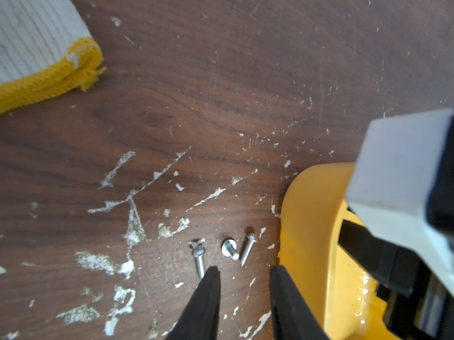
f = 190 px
For the TCP to reach the yellow cuff @ (31, 89), what translation is needed in the TCP frame?
Options: left: 10 centimetres, then down: 8 centimetres, then forward: 3 centimetres | right: 10 centimetres, then down: 8 centimetres, then forward: 3 centimetres | right: 10 centimetres, then up: 8 centimetres, then forward: 3 centimetres | left: 10 centimetres, then up: 8 centimetres, then forward: 3 centimetres
left: 10 centimetres, then up: 8 centimetres, then forward: 3 centimetres
